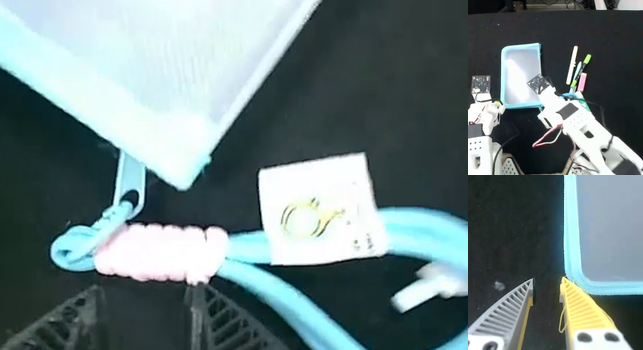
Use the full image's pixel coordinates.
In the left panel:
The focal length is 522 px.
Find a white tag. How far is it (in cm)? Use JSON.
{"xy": [316, 210], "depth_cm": 14.7}
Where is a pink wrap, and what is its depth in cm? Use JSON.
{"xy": [157, 253], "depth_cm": 14.3}
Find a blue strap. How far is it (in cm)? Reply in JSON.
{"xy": [318, 332], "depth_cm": 14.4}
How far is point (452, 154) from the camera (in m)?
0.148
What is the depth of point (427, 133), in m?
0.147
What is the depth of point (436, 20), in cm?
14.3
